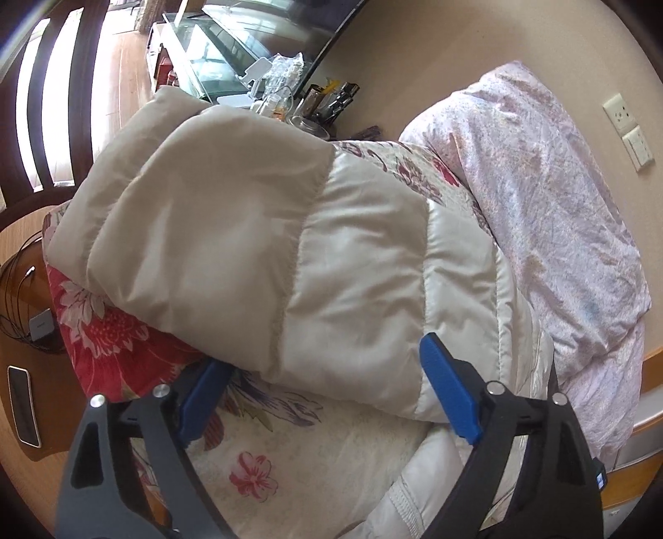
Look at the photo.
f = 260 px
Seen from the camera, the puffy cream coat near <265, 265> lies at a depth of 11.7 cm.
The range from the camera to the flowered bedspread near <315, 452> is 11.2 cm.
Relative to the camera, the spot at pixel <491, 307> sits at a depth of 19.4 cm.
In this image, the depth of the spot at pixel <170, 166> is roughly 9.3 cm.
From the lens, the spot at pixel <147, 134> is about 8.8 cm away.
